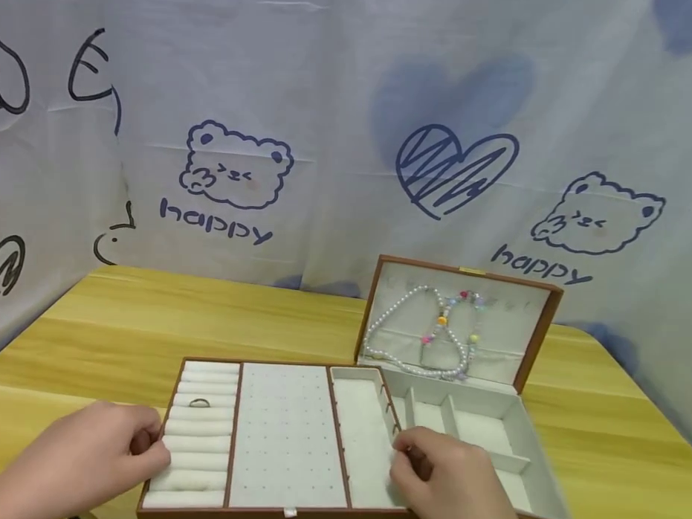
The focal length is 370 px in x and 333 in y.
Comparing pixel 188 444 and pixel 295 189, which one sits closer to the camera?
pixel 188 444

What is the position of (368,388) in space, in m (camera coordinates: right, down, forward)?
(0.023, 0.152, 0.404)

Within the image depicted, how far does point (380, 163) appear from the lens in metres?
0.593

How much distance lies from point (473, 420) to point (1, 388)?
0.593 meters

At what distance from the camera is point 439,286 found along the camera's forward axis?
52.0 centimetres

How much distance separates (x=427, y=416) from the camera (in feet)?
1.808

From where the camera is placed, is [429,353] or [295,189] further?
[295,189]

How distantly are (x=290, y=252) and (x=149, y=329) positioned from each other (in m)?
0.284

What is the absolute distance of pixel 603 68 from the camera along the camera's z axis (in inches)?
21.24

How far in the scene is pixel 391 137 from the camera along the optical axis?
1.862 feet

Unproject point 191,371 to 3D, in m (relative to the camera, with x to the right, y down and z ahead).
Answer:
(-0.155, 0.125, 0.360)

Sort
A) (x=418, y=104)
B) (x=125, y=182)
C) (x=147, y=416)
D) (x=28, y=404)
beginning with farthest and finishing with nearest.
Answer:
(x=125, y=182), (x=418, y=104), (x=28, y=404), (x=147, y=416)

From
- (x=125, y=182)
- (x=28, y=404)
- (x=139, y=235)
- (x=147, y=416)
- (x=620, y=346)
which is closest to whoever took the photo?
(x=147, y=416)

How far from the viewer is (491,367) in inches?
21.74

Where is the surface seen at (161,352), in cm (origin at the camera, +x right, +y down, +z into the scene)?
(-27.3, 15.3, 52.4)

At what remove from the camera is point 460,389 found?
54.9 centimetres

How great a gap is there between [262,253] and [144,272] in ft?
0.792

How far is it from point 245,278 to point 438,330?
393mm

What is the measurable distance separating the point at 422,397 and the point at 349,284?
26.9cm

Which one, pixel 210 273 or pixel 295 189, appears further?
pixel 210 273

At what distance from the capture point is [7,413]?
34.1 centimetres

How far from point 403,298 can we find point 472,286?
0.298 feet

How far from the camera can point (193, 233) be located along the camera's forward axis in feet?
2.200
